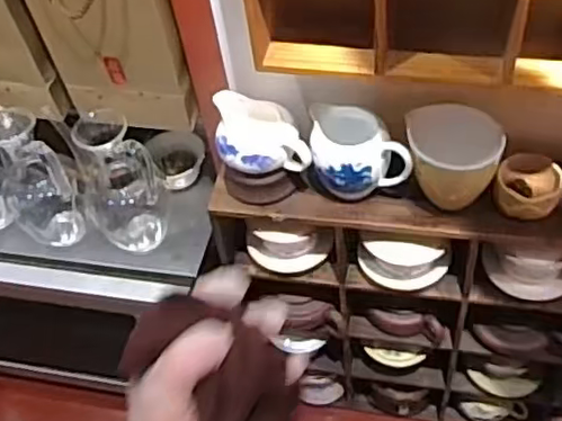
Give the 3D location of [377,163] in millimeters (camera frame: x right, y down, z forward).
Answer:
(87, -42, 618)

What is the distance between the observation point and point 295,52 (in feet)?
1.880

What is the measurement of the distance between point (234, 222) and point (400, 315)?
0.220 metres

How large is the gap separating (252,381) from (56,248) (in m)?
0.559

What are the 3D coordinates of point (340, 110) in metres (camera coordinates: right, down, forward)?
(0.056, -0.093, 0.642)

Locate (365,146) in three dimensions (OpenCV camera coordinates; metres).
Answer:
(0.074, -0.056, 0.607)

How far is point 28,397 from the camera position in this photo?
46.65 inches

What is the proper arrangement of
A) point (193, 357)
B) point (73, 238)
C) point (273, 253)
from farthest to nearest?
1. point (73, 238)
2. point (273, 253)
3. point (193, 357)

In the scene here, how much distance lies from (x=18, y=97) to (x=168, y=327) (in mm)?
496

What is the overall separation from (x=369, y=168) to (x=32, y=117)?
368 millimetres

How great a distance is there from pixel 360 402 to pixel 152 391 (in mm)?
675

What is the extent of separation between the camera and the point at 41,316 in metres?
1.367

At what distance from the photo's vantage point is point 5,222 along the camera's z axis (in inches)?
35.38

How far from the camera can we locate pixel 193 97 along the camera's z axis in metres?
0.721

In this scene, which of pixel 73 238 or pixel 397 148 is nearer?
pixel 397 148

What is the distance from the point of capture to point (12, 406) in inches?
46.20

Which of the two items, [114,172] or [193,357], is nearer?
[193,357]

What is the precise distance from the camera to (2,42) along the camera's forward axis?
2.329ft

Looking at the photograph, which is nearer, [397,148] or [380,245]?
[397,148]

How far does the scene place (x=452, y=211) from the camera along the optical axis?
0.642 meters

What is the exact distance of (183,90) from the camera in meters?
0.701

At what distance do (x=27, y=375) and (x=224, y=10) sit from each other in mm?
804

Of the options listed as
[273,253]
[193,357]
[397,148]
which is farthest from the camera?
[273,253]
